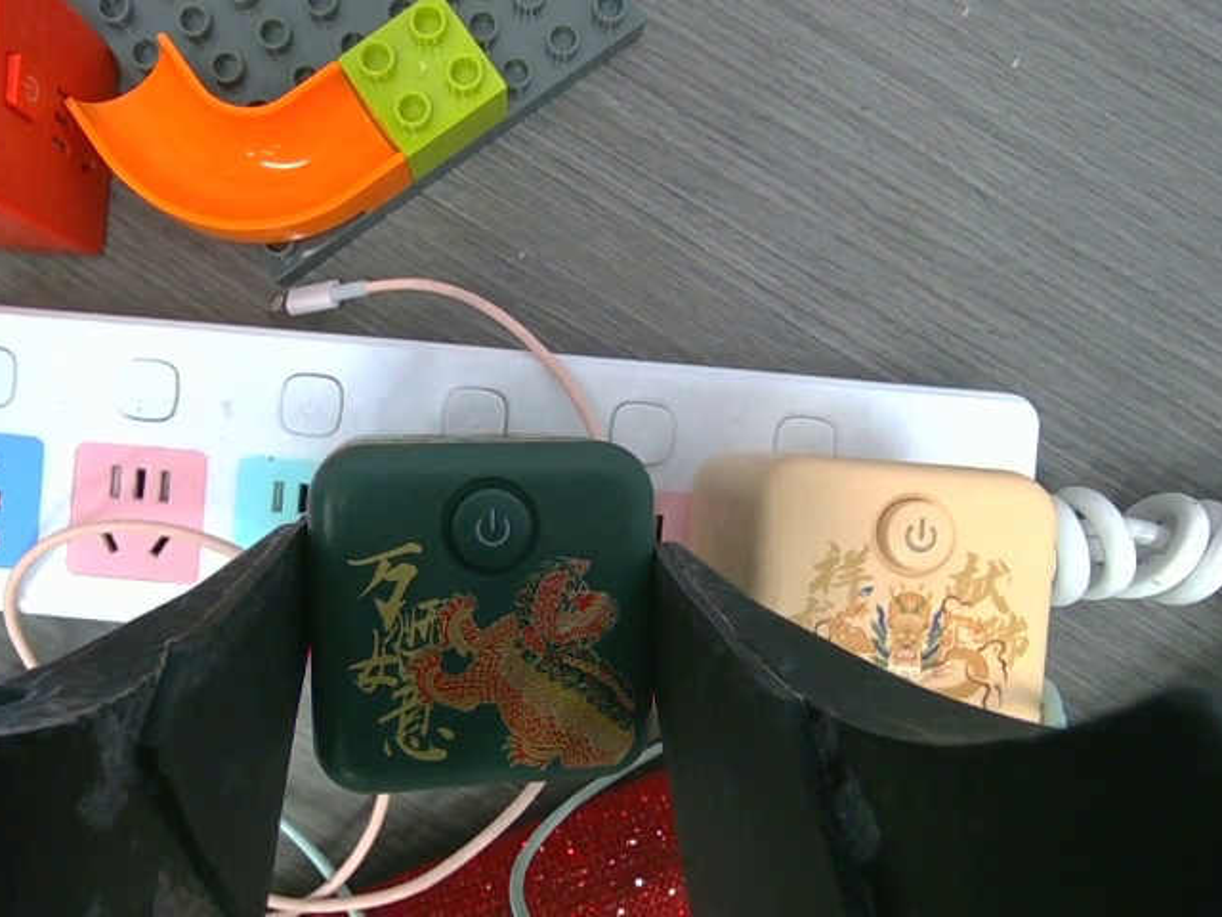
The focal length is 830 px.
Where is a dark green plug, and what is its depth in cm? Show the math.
Pixel: (480, 535)
Endpoints: (479, 440), (488, 782)
Span in pixels = √((488 - 479)² + (782 - 440)²) = 342 px
True span ≈ 5.5 cm
Distance from the camera = focal length · true span / span in pixels = 830 · 5.5 / 342 = 13.3 cm
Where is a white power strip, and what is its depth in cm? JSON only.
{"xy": [20, 383], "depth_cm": 20.8}
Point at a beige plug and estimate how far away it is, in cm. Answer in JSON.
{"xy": [896, 553], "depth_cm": 14.8}
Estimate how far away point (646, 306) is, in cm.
23.9
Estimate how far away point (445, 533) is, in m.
0.130
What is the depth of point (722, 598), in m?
0.112
